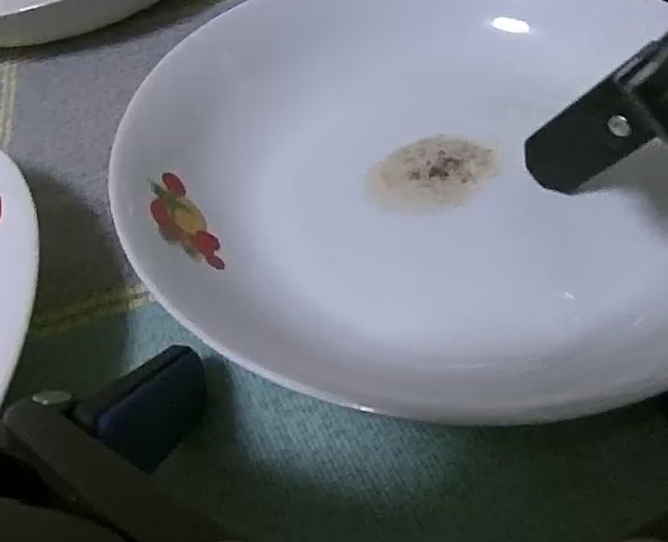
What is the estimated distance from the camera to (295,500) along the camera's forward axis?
137 millimetres

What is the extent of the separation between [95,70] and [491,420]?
21.6 cm

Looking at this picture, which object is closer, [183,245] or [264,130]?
[183,245]

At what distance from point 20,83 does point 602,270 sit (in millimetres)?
231

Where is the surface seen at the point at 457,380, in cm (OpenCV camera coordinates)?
(2.5, 2.3, 14.1)

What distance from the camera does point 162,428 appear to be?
0.126m

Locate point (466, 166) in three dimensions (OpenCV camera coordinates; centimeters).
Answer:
(3.7, -2.9, 19.2)

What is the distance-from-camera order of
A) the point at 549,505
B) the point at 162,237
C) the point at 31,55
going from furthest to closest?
the point at 31,55 > the point at 162,237 > the point at 549,505

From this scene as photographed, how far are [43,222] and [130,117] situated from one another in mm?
52

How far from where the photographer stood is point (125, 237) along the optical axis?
146 millimetres

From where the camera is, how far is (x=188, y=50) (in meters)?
0.199

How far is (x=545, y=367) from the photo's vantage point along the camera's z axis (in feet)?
0.469

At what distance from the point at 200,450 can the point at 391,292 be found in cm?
5.8

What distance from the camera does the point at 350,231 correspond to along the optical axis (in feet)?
0.592

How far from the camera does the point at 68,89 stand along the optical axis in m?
0.253

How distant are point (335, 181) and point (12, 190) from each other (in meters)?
0.088

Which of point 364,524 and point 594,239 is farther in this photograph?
point 594,239

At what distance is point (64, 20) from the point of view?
0.252 metres

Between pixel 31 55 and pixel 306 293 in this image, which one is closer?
pixel 306 293

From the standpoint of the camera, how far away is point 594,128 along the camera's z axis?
0.153 m

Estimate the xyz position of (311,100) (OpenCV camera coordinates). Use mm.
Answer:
(-8, -52, 212)

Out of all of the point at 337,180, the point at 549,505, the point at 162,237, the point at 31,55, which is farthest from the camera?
the point at 31,55

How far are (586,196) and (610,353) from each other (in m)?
0.056
